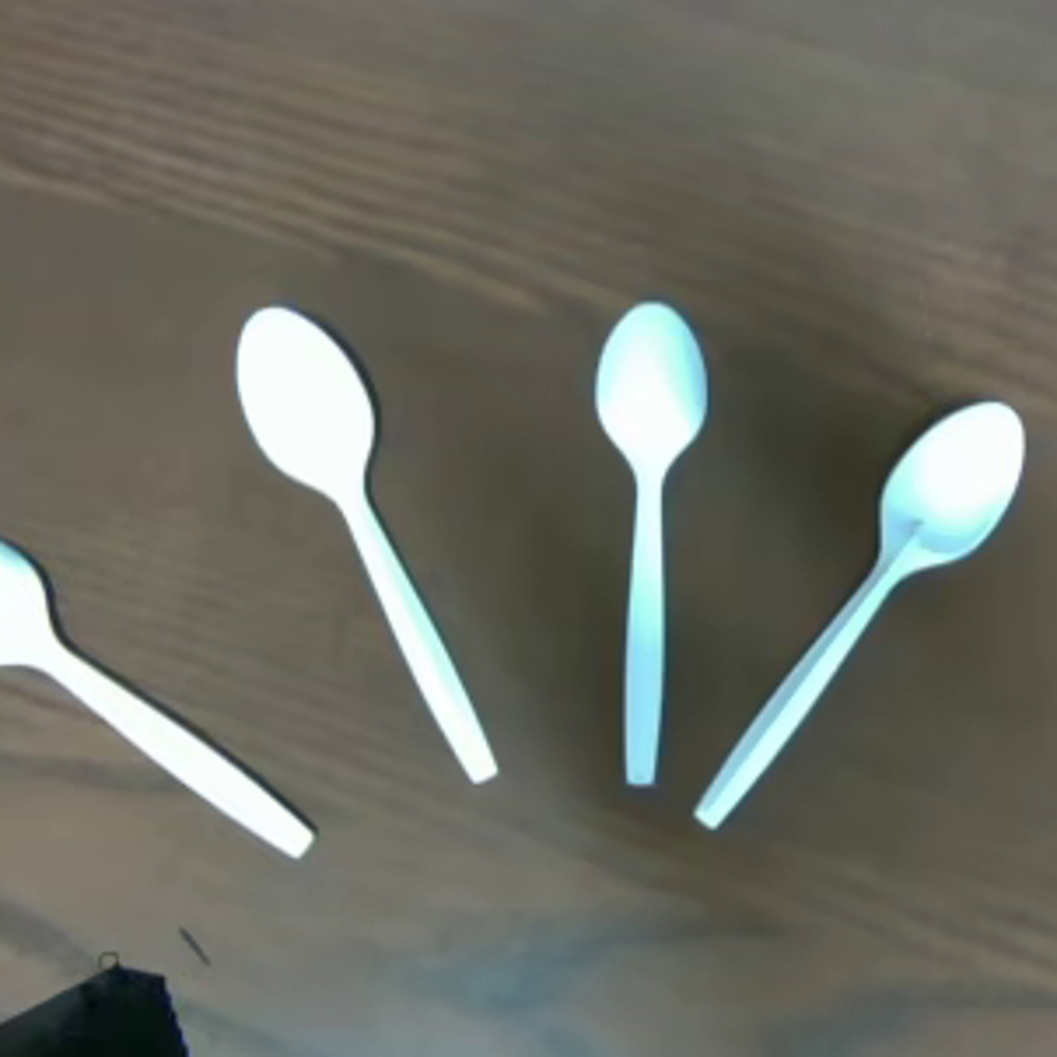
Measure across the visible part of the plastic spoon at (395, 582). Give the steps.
Real size ≈ 17.0 cm
Edges: (260, 311), (491, 775)
Size in the image = √((491 − 260)² + (775 − 311)²) = 518 px
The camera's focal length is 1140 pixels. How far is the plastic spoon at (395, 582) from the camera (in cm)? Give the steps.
Depth = focal length × real size / size in the image = 1140 × 17.0 / 518 = 37.4 cm
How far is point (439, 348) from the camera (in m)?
0.39
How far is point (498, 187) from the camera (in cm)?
40.7
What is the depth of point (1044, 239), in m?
0.42
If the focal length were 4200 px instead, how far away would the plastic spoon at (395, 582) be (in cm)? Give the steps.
Depth = focal length × real size / size in the image = 4200 × 17.0 / 518 = 137.8 cm
